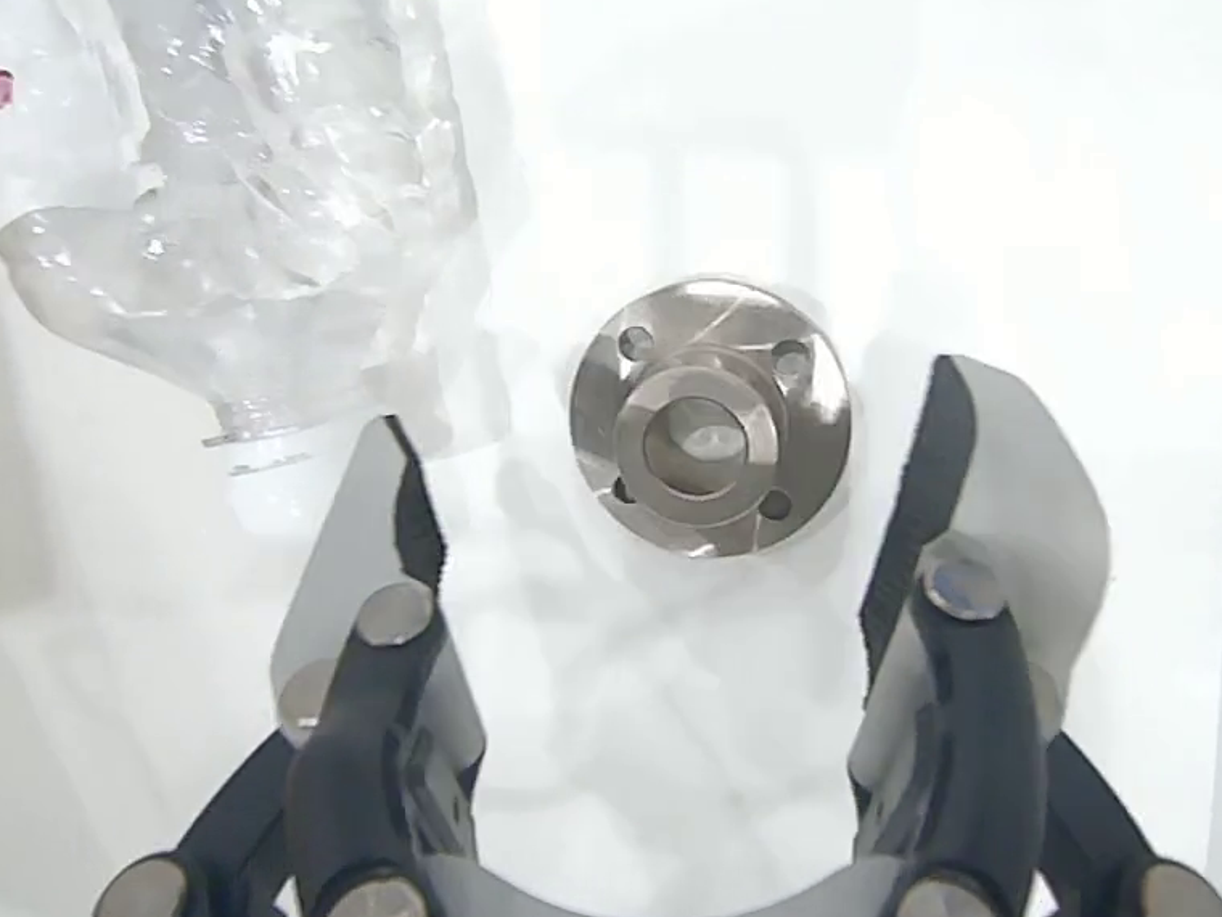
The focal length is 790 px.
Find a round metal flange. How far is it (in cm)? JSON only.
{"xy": [709, 401], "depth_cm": 15.4}
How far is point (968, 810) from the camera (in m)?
0.068
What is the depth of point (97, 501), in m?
0.197
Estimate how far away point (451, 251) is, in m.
0.161
